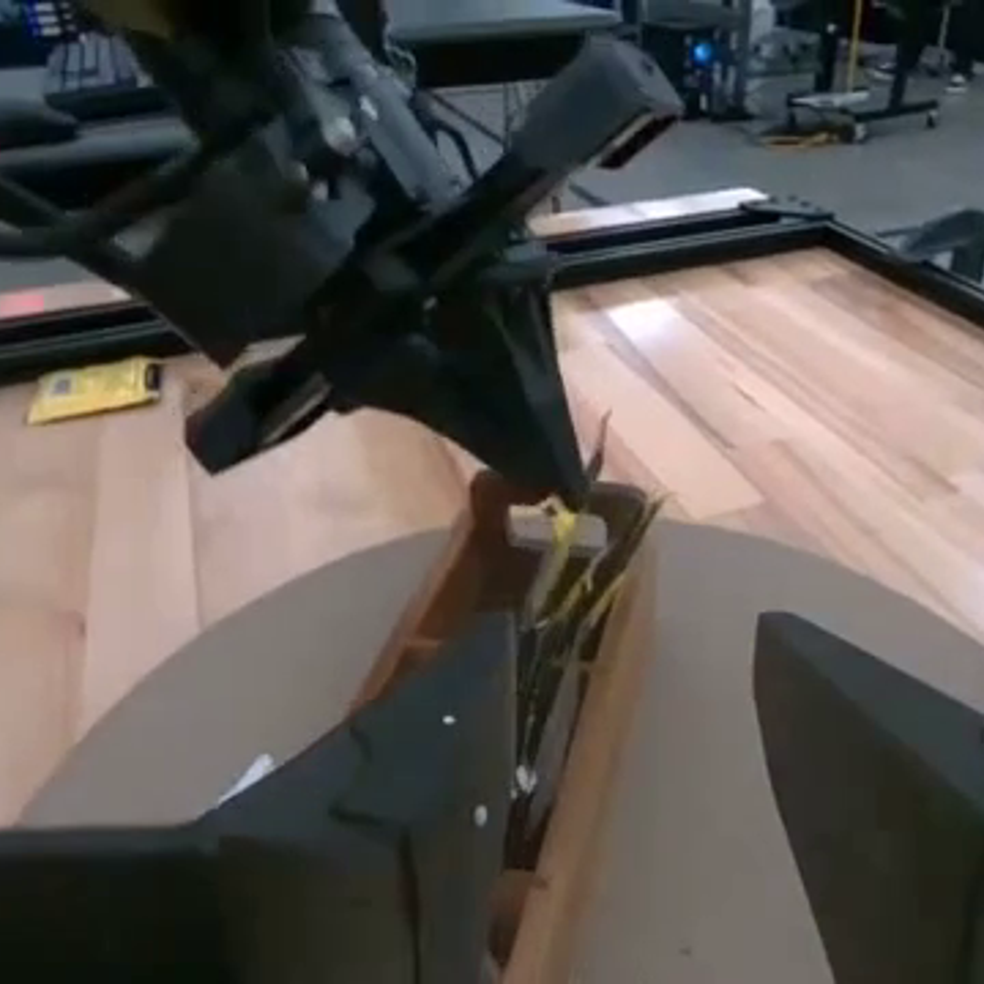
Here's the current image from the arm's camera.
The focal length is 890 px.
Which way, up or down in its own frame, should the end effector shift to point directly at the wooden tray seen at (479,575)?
Down.
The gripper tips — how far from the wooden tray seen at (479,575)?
25.3 cm.
